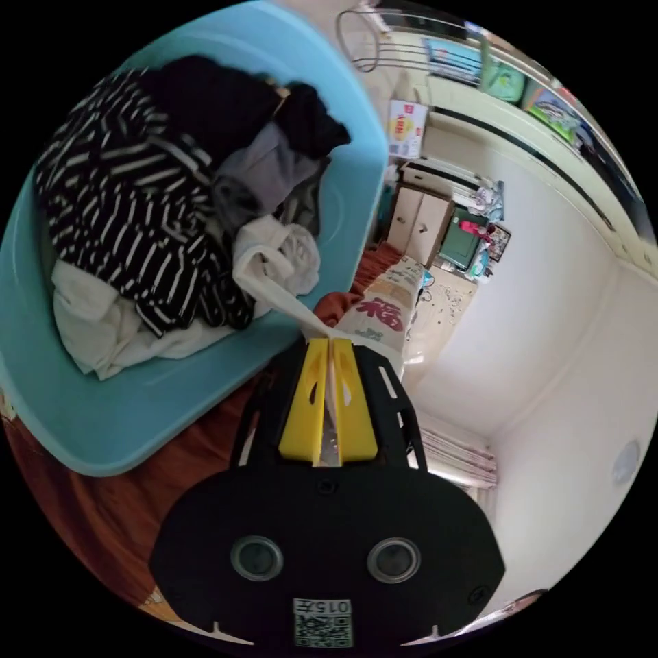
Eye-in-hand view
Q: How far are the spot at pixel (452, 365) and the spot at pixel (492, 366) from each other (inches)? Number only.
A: 22.9
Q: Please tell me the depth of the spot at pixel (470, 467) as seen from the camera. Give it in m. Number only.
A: 1.937
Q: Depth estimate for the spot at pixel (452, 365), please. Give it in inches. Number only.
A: 89.3
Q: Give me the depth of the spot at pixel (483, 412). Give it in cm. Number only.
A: 229.4
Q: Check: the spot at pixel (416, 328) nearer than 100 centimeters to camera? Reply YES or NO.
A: NO.
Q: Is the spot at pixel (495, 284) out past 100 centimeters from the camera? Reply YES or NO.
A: YES.
